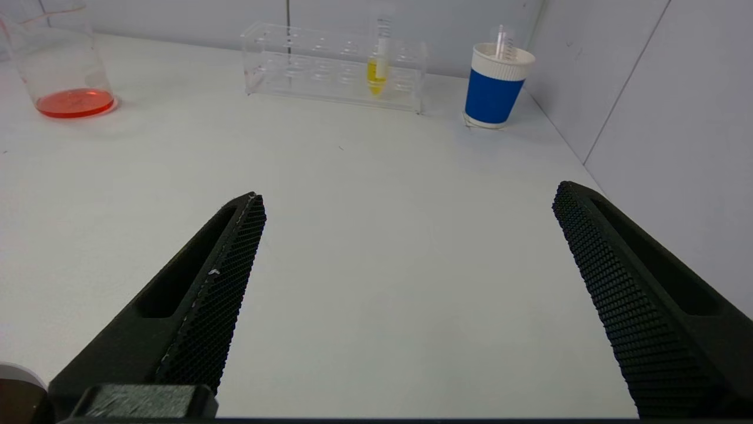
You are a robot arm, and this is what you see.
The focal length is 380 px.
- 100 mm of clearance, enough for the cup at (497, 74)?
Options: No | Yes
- Yes
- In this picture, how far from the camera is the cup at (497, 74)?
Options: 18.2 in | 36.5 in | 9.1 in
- 18.2 in
